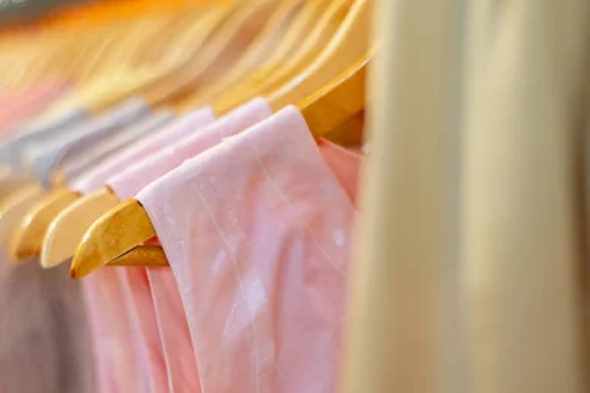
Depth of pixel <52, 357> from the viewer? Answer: 81.4 cm
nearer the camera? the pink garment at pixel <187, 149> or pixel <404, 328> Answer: pixel <404, 328>
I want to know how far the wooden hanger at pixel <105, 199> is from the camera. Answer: 69.6 cm
